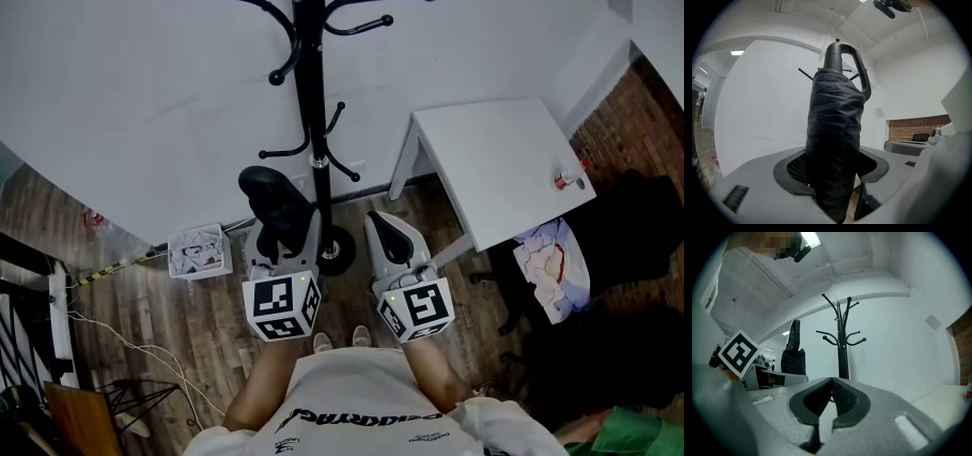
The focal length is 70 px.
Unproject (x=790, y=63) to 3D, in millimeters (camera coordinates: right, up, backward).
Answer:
(-458, 534, -556)

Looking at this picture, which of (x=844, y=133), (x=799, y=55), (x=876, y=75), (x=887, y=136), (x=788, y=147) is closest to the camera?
(x=844, y=133)

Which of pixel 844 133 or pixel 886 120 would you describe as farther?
pixel 886 120

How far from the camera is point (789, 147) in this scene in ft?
1.54

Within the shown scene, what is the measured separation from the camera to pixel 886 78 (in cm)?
128.1

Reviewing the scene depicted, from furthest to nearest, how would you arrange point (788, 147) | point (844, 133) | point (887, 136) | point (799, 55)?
point (887, 136)
point (799, 55)
point (788, 147)
point (844, 133)

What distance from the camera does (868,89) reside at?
3.89 inches

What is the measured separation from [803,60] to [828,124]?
0.91 meters

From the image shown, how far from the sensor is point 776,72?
47.9 centimetres

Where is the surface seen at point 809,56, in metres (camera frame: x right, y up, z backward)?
(-0.293, 0.701, -0.678)

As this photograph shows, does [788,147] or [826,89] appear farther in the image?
[788,147]

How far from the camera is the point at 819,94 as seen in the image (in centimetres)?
7.1

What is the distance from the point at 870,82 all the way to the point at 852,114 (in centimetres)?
158.6

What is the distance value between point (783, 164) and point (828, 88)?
0.291ft

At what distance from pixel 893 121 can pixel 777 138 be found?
6.436 ft

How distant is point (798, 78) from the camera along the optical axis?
0.59 meters

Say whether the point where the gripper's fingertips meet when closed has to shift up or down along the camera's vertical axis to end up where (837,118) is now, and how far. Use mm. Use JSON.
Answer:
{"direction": "up", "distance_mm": 47}

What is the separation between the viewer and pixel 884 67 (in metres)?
1.33

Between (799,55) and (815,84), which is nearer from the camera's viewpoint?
(815,84)

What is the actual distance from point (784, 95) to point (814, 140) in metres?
0.63

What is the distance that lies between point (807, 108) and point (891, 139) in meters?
1.75

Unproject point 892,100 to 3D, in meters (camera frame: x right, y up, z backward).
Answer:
(1.292, 0.245, -1.130)

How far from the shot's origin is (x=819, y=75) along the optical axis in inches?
3.04

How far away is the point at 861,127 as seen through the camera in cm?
97.4

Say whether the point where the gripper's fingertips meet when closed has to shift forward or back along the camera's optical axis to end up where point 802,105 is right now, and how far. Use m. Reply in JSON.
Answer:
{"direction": "forward", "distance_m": 0.472}

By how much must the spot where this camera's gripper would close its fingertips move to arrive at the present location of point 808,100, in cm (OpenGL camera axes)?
(-24.1, 16.0, -51.0)

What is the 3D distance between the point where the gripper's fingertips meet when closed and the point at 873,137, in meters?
1.38
